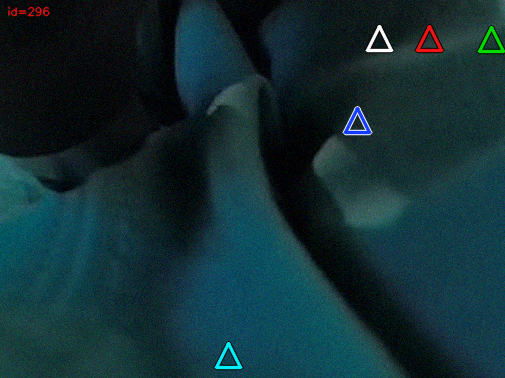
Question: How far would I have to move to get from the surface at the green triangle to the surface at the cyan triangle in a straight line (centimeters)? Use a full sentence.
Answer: The distance from the surface at the green triangle to the surface at the cyan triangle is 5.0 cm.

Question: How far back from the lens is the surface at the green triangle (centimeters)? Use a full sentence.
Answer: In this image, the depth of the surface at the green triangle is roughly 7.0 cm.

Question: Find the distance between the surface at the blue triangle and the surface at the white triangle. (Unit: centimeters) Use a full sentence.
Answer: In the real scene, the surface at the blue triangle and the surface at the white triangle are separated by 2.4 cm, point to point.

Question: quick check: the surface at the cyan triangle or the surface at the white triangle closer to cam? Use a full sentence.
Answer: For the surface at the cyan triangle versus the surface at the white triangle, closer to the camera is the surface at the cyan triangle.

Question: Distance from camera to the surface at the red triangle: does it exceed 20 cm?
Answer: no

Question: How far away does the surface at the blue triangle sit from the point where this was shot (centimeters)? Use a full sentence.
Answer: The surface at the blue triangle sits 7.3 cm from the camera.

